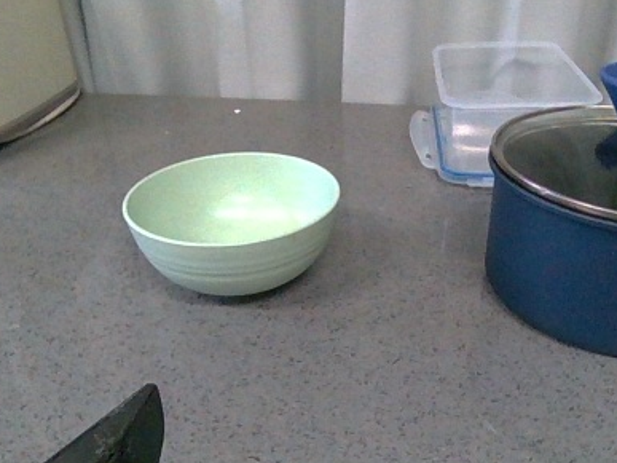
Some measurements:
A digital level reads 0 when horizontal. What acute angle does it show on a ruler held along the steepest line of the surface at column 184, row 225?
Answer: 58°
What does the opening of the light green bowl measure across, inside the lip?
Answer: 0.124 meters
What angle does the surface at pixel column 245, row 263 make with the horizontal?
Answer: 79°
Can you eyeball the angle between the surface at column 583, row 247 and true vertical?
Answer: 7°
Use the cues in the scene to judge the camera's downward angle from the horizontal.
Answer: 28°
